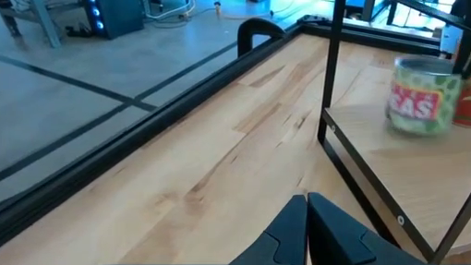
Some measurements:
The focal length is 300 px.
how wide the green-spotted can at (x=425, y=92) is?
Approx. 2.4 in
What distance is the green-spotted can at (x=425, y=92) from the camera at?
Approx. 10.6 in
